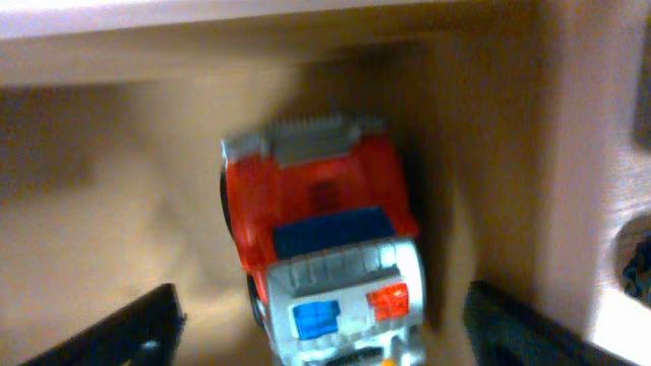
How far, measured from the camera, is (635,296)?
206 mm

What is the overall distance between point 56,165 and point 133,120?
3.6cm

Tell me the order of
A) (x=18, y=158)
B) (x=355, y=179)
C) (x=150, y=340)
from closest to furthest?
(x=150, y=340) → (x=355, y=179) → (x=18, y=158)

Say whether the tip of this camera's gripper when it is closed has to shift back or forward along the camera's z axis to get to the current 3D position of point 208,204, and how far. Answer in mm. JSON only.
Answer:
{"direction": "forward", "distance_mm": 52}

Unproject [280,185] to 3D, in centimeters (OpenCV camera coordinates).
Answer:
(-1.4, 0.0, 10.2)

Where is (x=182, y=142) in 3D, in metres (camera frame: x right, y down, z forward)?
(-0.061, -0.017, 0.139)

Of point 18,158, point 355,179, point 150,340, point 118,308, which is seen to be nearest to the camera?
point 150,340

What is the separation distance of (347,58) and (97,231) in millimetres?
131

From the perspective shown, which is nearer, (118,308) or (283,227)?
(283,227)

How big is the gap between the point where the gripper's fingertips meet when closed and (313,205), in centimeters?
2.8

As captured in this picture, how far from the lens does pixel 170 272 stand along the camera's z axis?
15.2 centimetres

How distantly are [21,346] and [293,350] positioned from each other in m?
0.14

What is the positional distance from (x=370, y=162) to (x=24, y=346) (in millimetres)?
176

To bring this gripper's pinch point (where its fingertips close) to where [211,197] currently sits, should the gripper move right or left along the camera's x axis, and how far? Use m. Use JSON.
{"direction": "left", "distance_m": 0.050}

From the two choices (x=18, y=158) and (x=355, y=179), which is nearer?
(x=355, y=179)

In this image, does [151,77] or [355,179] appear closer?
[355,179]

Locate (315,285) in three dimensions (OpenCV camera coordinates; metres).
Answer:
(-0.003, 0.026, 0.086)

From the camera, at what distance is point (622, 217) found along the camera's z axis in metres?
0.19

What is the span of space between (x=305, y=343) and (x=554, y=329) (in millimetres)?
57

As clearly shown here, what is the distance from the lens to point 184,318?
0.16 metres

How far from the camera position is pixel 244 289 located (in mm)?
160

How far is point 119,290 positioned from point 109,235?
0.089 feet

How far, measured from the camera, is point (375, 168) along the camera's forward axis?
0.10 metres

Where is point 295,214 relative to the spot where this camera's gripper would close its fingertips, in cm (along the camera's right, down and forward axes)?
(-0.9, -2.5, 0.6)

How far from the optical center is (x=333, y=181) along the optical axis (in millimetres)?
103

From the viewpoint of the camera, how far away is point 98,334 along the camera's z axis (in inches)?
2.53

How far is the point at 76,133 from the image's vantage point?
13.1 centimetres
